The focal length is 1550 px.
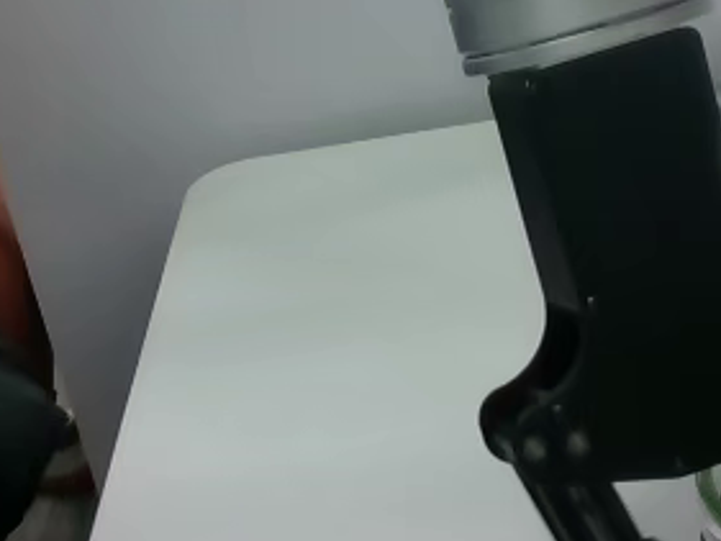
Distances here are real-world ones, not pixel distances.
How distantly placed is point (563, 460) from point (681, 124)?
70 millimetres

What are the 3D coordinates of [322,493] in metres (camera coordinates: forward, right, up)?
(0.474, -0.012, -0.068)

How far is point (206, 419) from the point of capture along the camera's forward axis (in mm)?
520

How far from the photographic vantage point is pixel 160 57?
682mm

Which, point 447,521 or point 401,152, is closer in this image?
point 447,521

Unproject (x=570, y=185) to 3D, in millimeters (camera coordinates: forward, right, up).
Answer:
(294, 40, 16)

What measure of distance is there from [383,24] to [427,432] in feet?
0.80

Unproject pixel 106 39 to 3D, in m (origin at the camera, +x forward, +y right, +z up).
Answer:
(0.678, -0.111, 0.101)

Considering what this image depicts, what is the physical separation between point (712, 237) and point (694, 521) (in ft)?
0.52

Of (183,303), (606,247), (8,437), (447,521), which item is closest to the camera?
(606,247)

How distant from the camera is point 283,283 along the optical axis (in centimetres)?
59.0

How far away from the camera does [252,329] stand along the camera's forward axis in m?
0.56

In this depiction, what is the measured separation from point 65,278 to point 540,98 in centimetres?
47.9

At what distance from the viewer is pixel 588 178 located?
294mm

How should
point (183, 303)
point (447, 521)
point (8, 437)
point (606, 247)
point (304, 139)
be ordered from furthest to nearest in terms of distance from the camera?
point (8, 437)
point (304, 139)
point (183, 303)
point (447, 521)
point (606, 247)

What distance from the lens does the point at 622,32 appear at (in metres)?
0.29

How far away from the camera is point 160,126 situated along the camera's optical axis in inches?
27.48

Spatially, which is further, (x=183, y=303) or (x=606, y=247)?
(x=183, y=303)

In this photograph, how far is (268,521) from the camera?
0.47 m

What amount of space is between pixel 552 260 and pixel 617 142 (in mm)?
28

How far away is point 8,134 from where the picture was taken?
2.297 feet

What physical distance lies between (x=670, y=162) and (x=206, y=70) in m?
0.42
